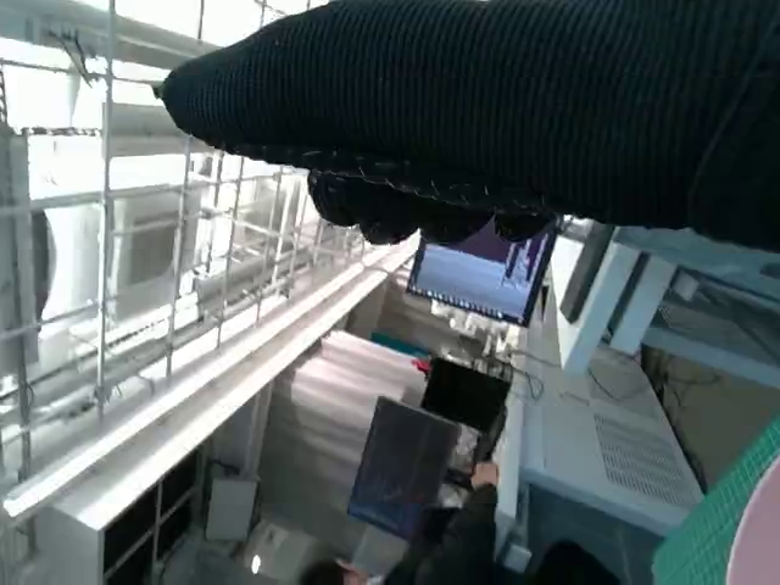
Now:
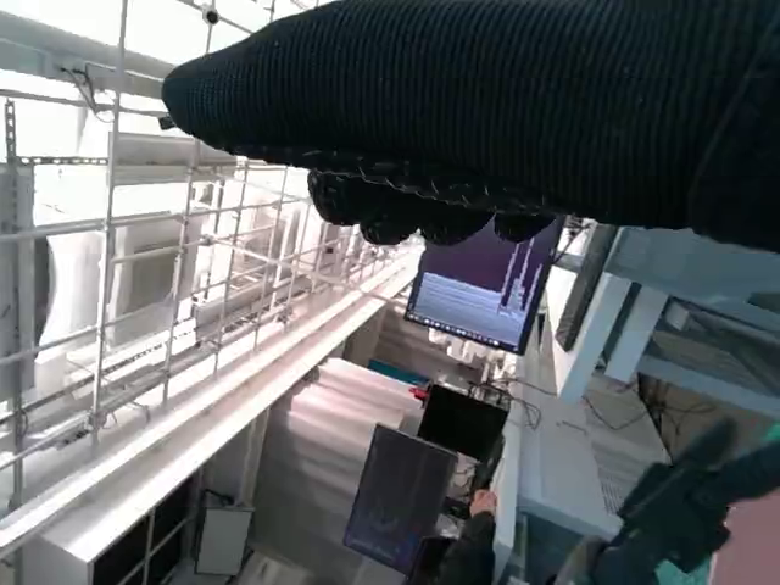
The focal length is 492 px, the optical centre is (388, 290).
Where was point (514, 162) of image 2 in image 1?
on the gripper
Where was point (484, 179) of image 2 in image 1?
on the gripper
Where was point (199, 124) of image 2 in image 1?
on the gripper
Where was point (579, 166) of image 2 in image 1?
on the gripper
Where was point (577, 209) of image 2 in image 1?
on the gripper
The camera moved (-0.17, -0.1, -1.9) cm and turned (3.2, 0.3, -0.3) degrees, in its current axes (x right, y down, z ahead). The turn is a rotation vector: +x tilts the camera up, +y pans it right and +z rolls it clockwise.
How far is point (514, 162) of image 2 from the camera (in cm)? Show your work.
In image 1: it moves with the camera, so can't triangulate
Depth ≈ 6.3 cm
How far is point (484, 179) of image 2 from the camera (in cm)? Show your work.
In image 1: it moves with the camera, so can't triangulate
Depth ≈ 6.6 cm
